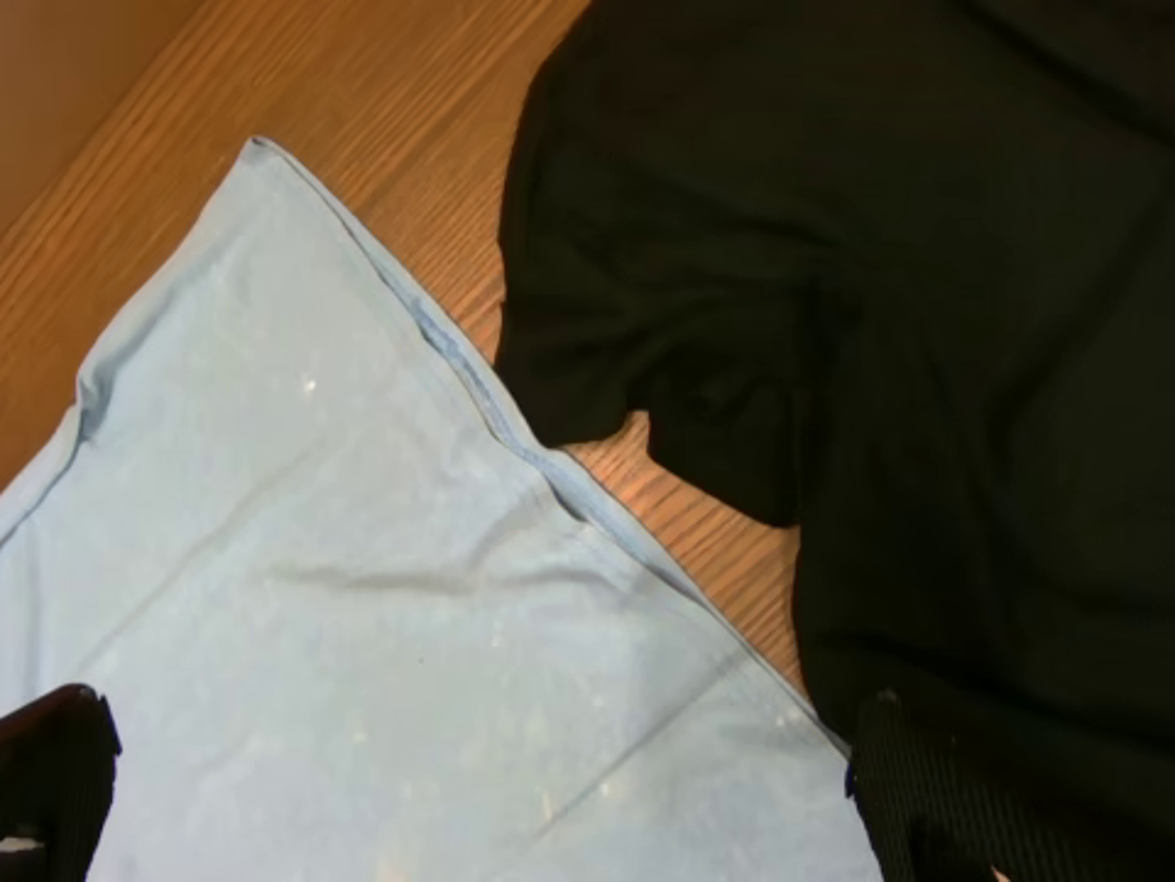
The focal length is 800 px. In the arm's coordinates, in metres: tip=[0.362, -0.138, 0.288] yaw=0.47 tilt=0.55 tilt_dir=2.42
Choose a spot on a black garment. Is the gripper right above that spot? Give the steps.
Black garment: at (889, 216)
Going straight down, the gripper lands at: (620, 558)
Offset right in the picture ≈ 0.121 m
Offset up in the picture ≈ 0.155 m
Picture right, in the arm's axes = (cos(yaw), sin(yaw)) = (cos(0.47), sin(0.47)) = (0.892, 0.453)
Picture up, in the arm's axes = (-sin(yaw), cos(yaw)) = (-0.453, 0.892)
Move = offset right * picture right + offset up * picture up = 0.121 * (0.892, 0.453) + 0.155 * (-0.453, 0.892) = (0.038, 0.193) m
New position = tip + move = (0.362, -0.138) + (0.038, 0.193) = (0.400, 0.055) m
Distance to move = sqrt(0.038^2 + 0.193^2) = 0.197 m
Lined up (within 0.02 m)? 0.197 >= 0.02, so no
